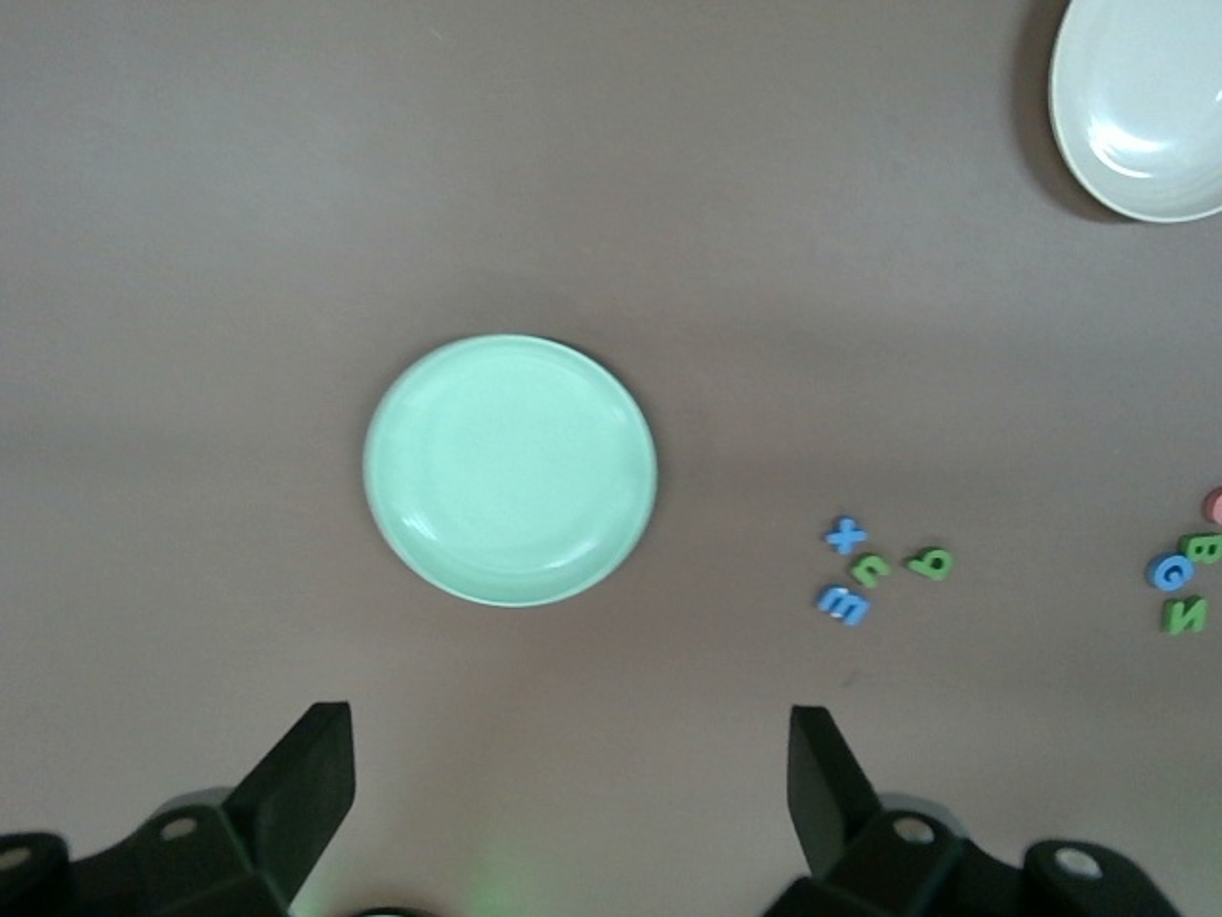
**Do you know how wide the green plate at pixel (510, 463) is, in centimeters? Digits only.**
20.3

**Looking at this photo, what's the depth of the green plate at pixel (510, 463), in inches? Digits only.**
21.3

